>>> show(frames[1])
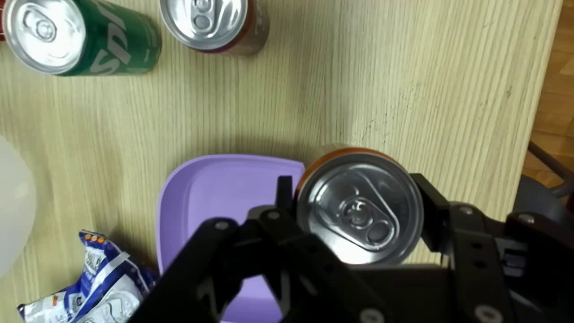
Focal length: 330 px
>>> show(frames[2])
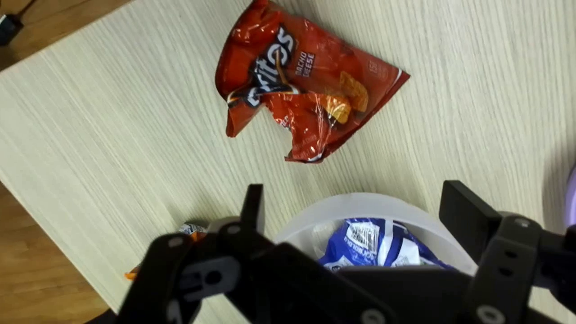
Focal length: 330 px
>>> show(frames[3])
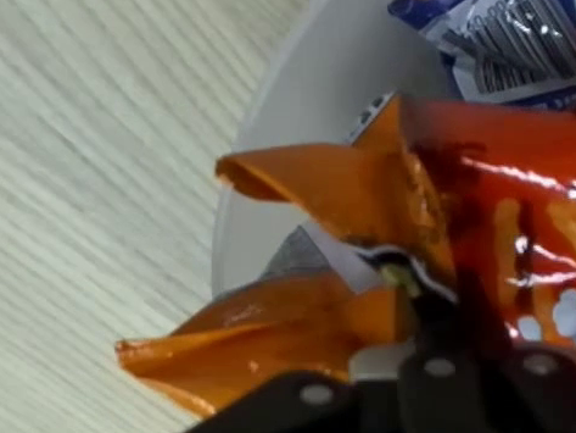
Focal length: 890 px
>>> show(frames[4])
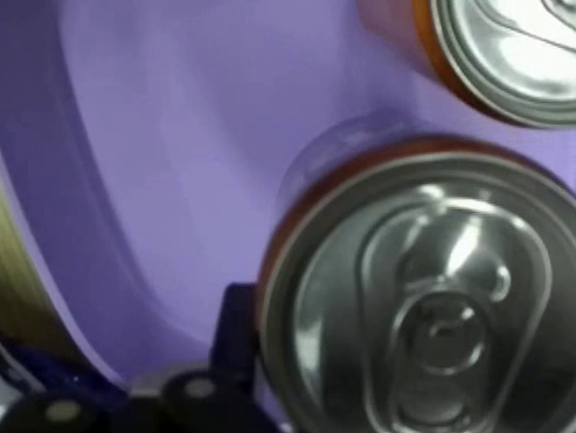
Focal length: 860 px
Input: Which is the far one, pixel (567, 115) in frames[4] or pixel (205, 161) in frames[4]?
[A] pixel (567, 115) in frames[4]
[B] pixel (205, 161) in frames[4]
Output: [B]
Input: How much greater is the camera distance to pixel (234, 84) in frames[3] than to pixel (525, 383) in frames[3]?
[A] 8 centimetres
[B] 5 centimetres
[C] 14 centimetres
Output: [C]
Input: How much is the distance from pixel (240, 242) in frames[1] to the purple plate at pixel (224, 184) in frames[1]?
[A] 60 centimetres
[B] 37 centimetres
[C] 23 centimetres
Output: [C]
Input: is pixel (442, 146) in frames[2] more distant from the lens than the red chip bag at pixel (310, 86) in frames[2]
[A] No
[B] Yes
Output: [B]
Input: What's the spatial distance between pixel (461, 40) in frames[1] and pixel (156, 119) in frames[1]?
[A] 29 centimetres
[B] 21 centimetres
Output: [A]
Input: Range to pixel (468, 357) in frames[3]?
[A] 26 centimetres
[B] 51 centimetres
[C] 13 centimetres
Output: [C]
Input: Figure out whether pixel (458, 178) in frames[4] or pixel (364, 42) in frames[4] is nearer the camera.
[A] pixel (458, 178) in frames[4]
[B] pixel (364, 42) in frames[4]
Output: [A]
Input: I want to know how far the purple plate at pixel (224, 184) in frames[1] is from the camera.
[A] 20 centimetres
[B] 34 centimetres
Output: [B]
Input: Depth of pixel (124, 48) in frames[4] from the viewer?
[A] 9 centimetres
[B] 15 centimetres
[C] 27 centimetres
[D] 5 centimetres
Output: [C]
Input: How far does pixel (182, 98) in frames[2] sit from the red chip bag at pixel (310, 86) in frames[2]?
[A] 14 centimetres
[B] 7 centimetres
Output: [A]
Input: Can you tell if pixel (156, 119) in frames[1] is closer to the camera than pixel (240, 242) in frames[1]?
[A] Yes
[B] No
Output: [B]
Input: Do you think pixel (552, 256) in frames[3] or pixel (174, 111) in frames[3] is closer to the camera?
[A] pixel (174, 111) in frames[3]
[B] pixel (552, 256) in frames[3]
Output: [B]
